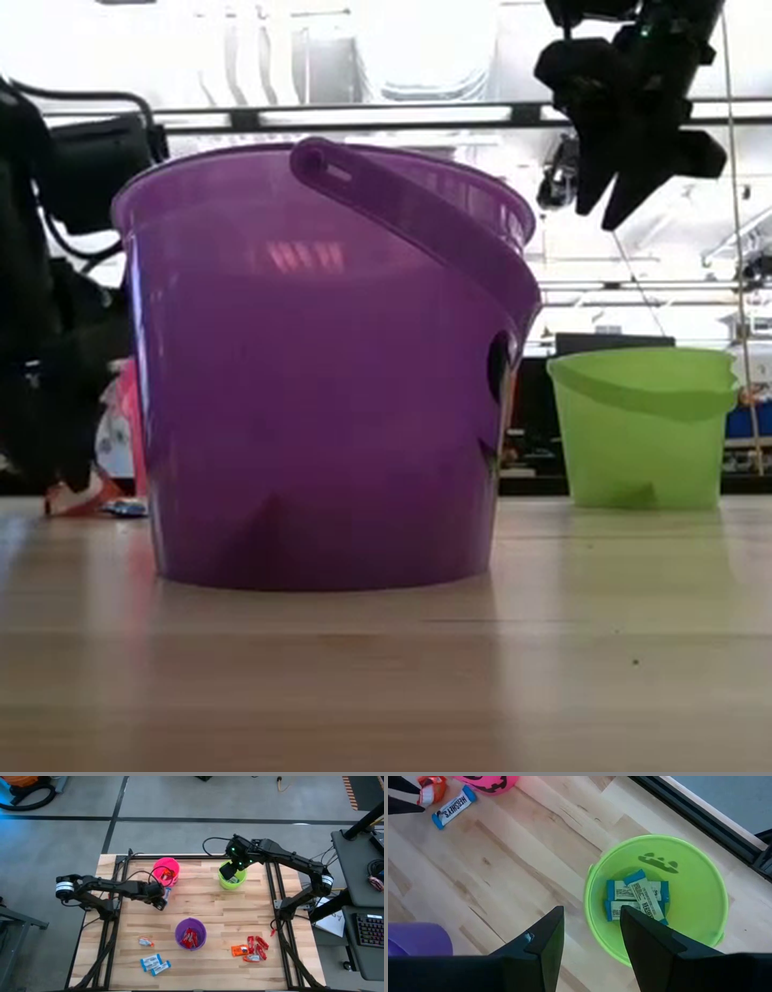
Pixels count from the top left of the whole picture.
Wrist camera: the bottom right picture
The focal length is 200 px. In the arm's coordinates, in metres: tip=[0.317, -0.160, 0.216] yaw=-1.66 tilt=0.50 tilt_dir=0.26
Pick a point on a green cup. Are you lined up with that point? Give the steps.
Green cup: at (658, 896)
Where the gripper would land: (609, 908)
Error right in the picture: about 0.074 m
Error up in the picture: about 0.020 m
Picture right, in the arm's axes = (cos(yaw), sin(yaw)) = (cos(-1.66), sin(-1.66)) = (-0.089, -0.996)
Picture up, in the arm's axes = (-sin(yaw), cos(yaw)) = (0.996, -0.089)
Move = error right * picture right + error up * picture up = 0.074 * (-0.089, -0.996) + 0.020 * (0.996, -0.089) = (0.013, -0.075) m
Goal = tip + move = (0.317, -0.160) + (0.013, -0.075) = (0.330, -0.235) m
Distance to move = sqrt(0.013^2 + (-0.075)^2) = 0.076 m
Lined up (within 0.02 m)? 0.076 >= 0.02, so no
